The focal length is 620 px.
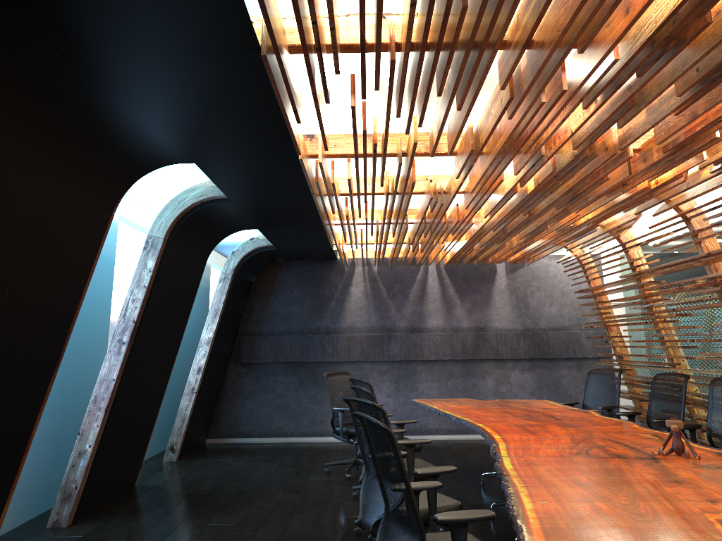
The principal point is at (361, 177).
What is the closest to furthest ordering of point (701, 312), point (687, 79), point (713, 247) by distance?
1. point (687, 79)
2. point (713, 247)
3. point (701, 312)

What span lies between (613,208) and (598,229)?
166 cm

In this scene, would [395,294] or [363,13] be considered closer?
[363,13]

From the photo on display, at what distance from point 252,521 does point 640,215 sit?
521 centimetres

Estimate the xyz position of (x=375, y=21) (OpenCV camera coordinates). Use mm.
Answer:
(67, -721, 2848)

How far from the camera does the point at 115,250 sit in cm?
800

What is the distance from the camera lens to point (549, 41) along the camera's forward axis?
9.72 ft

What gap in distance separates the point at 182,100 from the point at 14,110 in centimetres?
91

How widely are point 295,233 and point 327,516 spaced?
140 inches

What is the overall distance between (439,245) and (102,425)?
5.17 meters

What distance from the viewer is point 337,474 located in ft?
25.4

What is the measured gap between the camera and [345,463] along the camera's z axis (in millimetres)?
7846

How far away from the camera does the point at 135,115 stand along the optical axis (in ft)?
13.2

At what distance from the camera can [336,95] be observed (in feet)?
16.7

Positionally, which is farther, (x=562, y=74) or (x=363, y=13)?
(x=562, y=74)

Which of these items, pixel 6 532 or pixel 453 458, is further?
pixel 453 458

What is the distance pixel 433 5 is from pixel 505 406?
20.4ft

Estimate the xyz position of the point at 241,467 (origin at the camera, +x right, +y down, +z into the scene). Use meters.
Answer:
(-1.60, 3.88, 8.29)

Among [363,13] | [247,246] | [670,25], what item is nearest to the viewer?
[363,13]

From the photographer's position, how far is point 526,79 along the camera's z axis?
3.39m

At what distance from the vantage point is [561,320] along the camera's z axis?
10.9 meters

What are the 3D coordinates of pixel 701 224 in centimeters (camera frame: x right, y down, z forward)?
(346, 47, 629)

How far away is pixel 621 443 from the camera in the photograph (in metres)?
4.68
